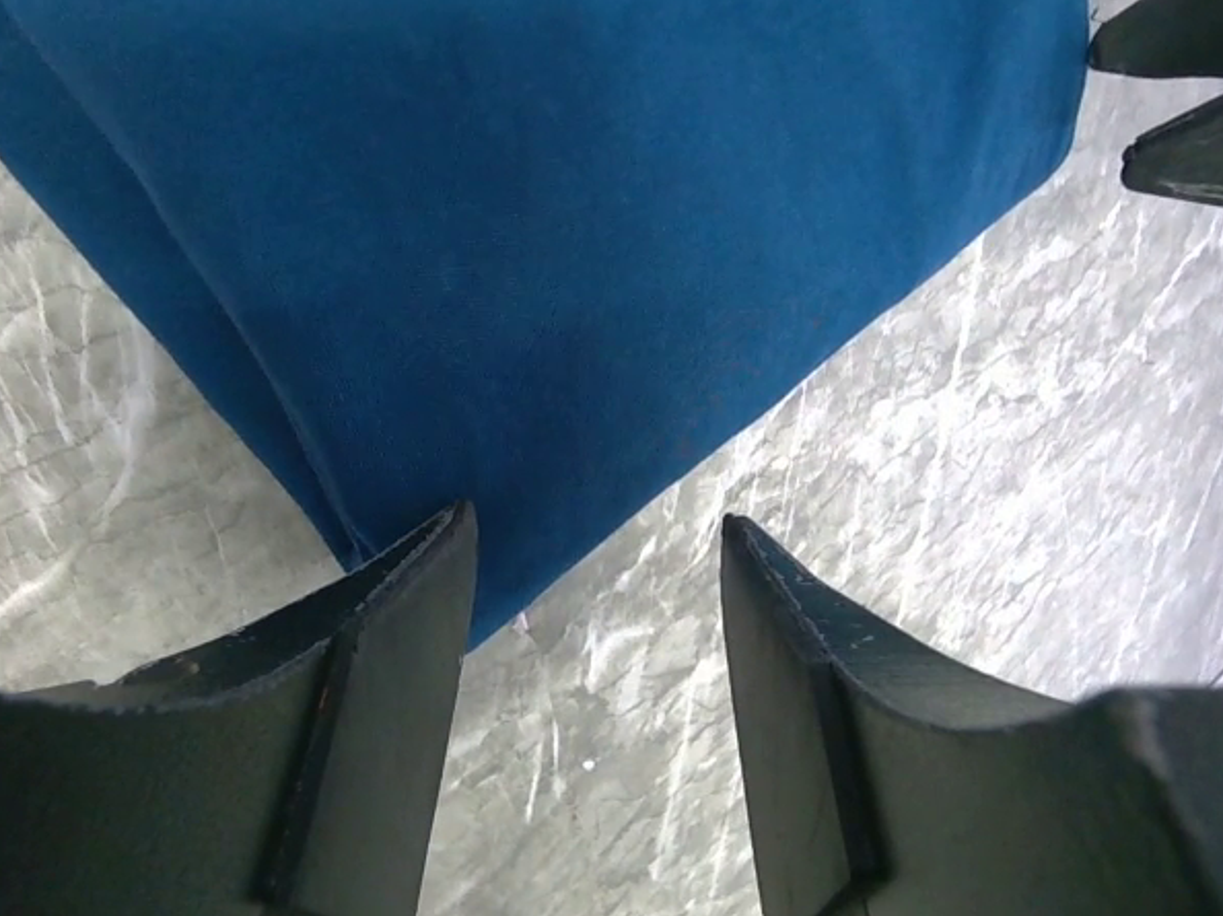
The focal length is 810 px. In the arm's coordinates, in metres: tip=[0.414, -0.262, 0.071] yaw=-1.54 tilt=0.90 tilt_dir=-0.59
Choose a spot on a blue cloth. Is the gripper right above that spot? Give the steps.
Blue cloth: pixel (488, 217)
Spot straight below the gripper: (529, 497)
Gap right in the picture ≈ -0.007 m
Gap up in the picture ≈ 0.057 m
Picture right, in the arm's axes = (cos(yaw), sin(yaw)) = (cos(-1.54), sin(-1.54)) = (0.031, -1.000)
Picture up, in the arm's axes = (-sin(yaw), cos(yaw)) = (1.000, 0.031)
Move = gap right · picture right + gap up · picture up = -0.007 · (0.031, -1.000) + 0.057 · (1.000, 0.031) = (0.057, 0.009) m
New position = tip + move = (0.414, -0.262) + (0.057, 0.009) = (0.471, -0.253) m
Distance to move = √(0.057² + 0.009²) = 0.058 m
Lined up (within 0.02 m)? 0.058 ≥ 0.02, so no
